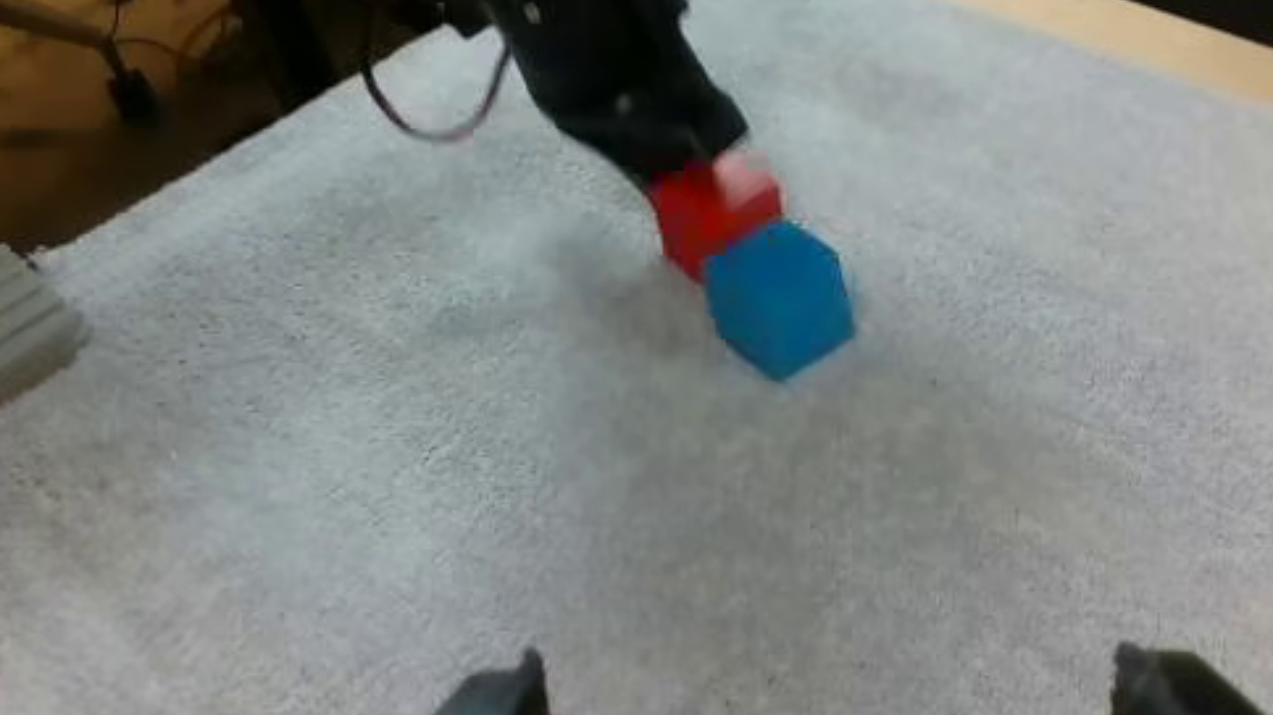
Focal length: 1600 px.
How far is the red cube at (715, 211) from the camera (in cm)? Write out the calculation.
Actual span ≈ 3.5 cm
Endpoints: (684, 172), (738, 240)
Span in the image = sqrt((738 - 684)^2 + (240 - 172)^2) = 87 px
Distance = focal length * actual span / span in the image = 1600 * 3.5 / 87 = 64.4 cm
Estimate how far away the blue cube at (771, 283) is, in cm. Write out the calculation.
Actual span ≈ 5.3 cm
Endpoints: (745, 239), (817, 359)
Span in the image = sqrt((817 - 745)^2 + (359 - 239)^2) = 140 px
Distance = focal length * actual span / span in the image = 1600 * 5.3 / 140 = 60.6 cm
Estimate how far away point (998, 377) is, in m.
0.59
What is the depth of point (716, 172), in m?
0.64
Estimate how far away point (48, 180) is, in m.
2.35
